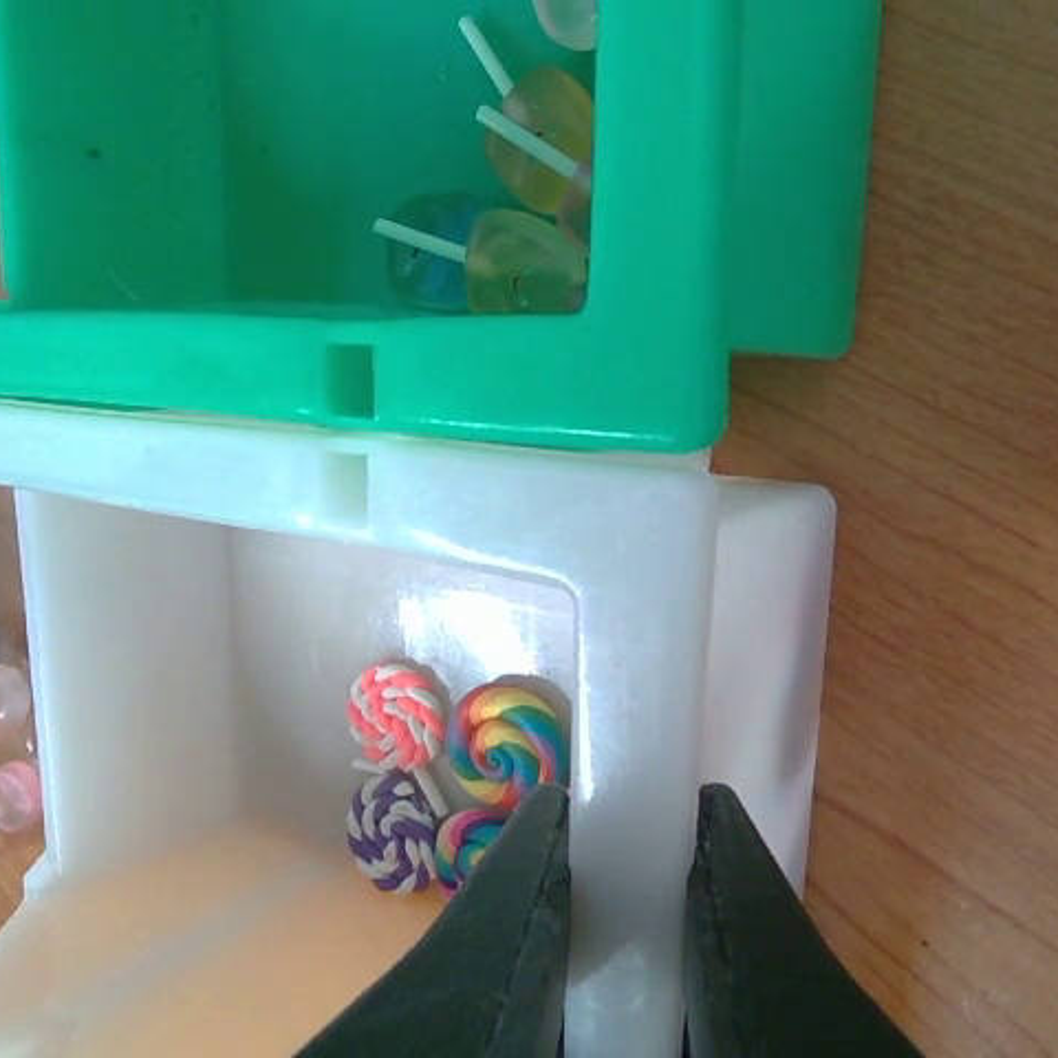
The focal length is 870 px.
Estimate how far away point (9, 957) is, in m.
0.164
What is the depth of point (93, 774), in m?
0.186
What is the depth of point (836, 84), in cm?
11.5
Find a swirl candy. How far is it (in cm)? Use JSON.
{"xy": [389, 816], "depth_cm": 17.9}
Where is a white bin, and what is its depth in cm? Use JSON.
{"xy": [217, 567], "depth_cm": 20.1}
